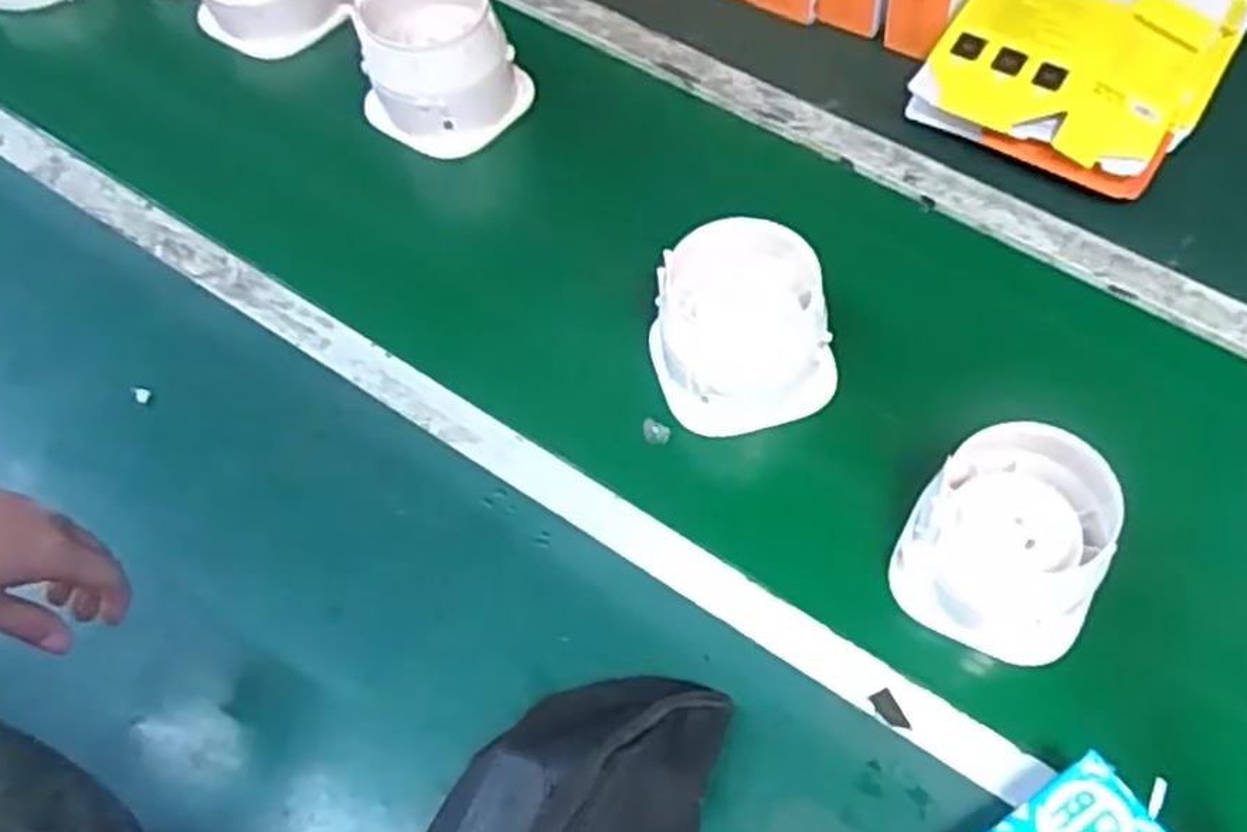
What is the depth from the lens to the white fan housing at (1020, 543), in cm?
66.3
